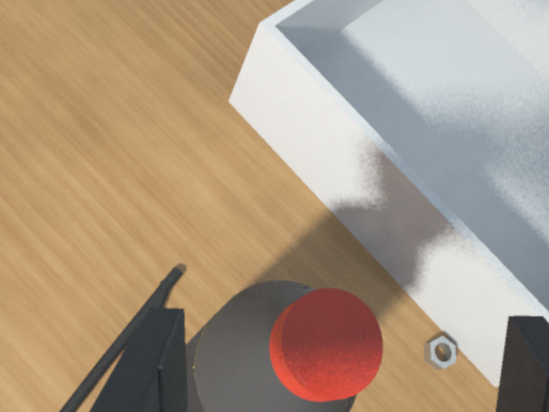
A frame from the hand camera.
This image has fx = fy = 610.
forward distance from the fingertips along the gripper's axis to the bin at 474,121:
12.5 in.
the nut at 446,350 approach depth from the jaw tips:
8.0 in.
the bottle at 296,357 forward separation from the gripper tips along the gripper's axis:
1.4 in.
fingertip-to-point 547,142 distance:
14.5 in.
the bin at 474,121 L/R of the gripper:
Right.
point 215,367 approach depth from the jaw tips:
2.6 in.
